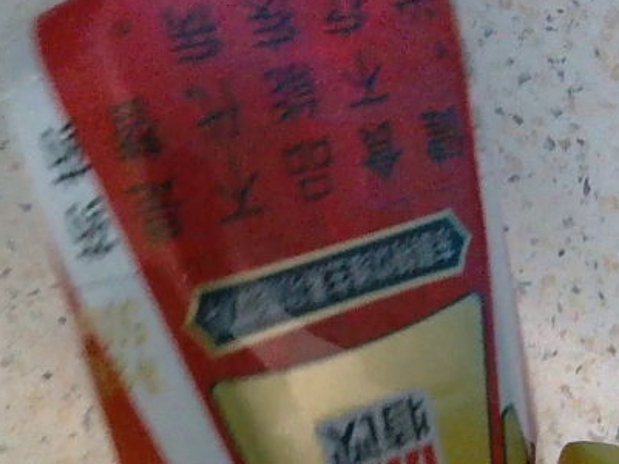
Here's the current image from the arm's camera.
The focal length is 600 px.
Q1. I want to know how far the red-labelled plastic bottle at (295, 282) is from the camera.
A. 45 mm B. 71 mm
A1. B.

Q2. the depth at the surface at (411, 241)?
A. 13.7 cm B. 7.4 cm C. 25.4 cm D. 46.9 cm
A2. B.

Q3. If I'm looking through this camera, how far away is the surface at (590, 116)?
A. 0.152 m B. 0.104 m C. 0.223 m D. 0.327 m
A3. A.

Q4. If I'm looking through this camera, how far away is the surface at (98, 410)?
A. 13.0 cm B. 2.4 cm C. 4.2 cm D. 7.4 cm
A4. A.

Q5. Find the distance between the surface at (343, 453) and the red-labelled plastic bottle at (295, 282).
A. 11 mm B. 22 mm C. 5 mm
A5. B.

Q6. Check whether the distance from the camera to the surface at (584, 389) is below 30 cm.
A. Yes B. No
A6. A.

